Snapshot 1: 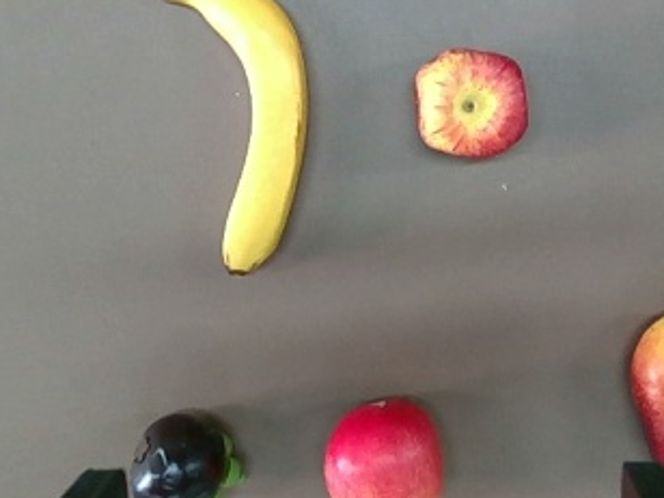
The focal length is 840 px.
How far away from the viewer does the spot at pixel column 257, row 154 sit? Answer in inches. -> 20 inches
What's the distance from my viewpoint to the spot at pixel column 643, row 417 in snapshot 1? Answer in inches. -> 21 inches
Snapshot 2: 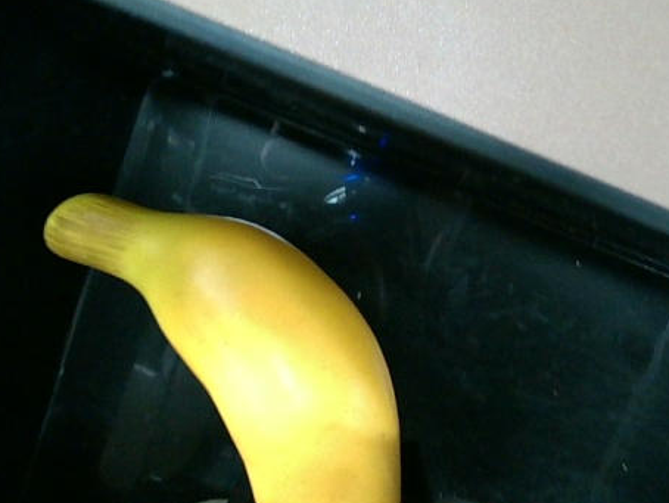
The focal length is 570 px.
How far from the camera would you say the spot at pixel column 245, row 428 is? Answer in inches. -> 5 inches
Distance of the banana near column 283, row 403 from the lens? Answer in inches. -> 5 inches
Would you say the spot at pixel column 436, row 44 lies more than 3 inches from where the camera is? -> yes
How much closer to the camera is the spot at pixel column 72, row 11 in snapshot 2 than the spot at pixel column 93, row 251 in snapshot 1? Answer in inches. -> 18 inches
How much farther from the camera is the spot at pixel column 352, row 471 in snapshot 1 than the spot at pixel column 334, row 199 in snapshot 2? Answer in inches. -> 13 inches
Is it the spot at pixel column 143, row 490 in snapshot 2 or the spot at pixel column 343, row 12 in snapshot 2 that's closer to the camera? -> the spot at pixel column 343, row 12 in snapshot 2
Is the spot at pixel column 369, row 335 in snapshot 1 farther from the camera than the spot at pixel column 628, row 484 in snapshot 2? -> yes
